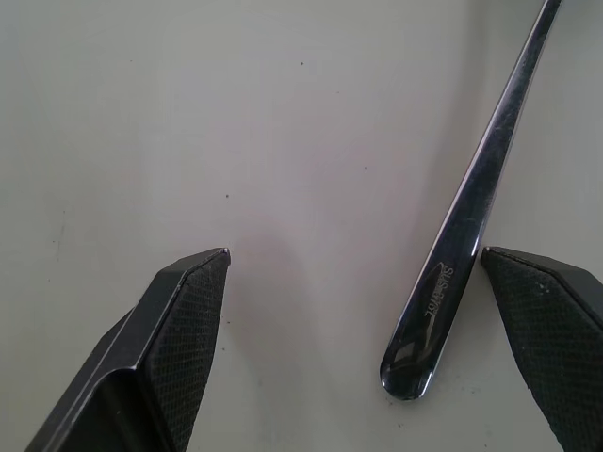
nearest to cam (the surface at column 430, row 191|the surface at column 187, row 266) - The surface at column 187, row 266
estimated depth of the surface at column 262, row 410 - 100 mm
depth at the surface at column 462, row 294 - 98 mm
